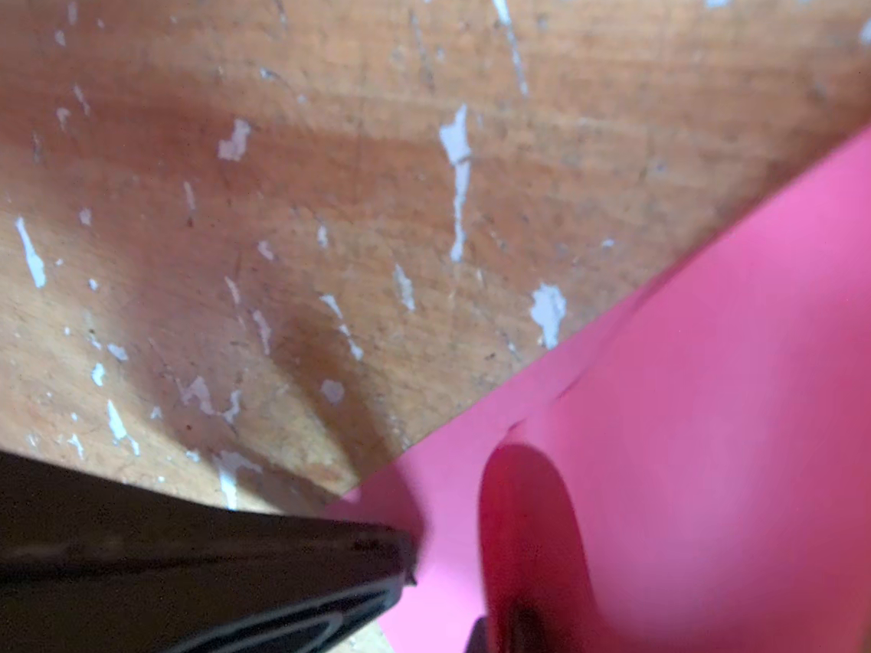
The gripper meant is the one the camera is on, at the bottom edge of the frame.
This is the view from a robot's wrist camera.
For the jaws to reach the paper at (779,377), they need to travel 3.4 cm right, 5.6 cm up and 0.5 cm back.
